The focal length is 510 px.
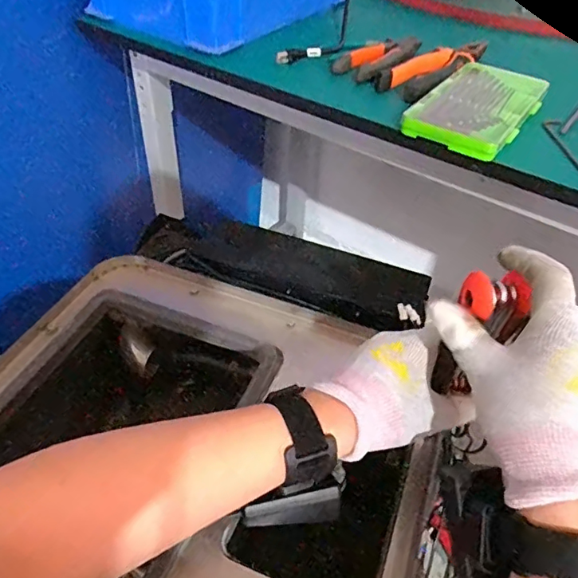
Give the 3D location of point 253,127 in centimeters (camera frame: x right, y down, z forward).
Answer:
(-9.2, -41.4, 132.0)

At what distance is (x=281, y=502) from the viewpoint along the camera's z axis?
34.9 cm

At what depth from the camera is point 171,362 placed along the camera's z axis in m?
0.52

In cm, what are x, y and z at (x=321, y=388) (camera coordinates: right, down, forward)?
(2.3, 7.0, 35.9)

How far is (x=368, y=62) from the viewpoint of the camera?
615 millimetres

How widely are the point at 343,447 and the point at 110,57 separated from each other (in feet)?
2.32

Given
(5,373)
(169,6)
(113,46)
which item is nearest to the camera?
(5,373)

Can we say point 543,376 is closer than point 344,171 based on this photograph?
Yes

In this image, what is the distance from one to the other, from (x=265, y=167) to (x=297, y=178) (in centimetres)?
9.2

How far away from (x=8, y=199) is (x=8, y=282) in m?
0.15

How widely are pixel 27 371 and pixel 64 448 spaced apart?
198mm

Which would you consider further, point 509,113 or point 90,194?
point 90,194

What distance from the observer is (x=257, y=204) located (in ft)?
4.83

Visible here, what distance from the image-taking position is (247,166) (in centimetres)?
139.2

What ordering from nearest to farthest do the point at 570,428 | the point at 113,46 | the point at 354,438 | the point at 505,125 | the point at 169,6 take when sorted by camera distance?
the point at 570,428, the point at 354,438, the point at 505,125, the point at 169,6, the point at 113,46

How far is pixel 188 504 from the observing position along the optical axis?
0.30 metres

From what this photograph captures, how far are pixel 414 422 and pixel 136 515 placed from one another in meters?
0.18

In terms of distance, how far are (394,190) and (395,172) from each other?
0.165 ft

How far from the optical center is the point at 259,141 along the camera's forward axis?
1.35m

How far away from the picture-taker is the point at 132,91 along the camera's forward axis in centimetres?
81.7

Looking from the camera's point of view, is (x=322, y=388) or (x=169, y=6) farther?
(x=169, y=6)

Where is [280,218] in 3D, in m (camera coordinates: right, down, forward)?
(-0.026, -0.204, 1.500)

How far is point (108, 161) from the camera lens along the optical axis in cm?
90.1
